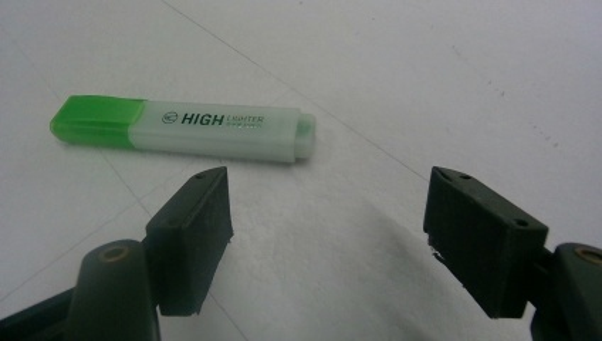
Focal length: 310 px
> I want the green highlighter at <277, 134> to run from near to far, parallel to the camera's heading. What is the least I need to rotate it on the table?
81°.
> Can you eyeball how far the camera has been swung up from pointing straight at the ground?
32°.
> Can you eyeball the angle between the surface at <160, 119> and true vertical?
84°.
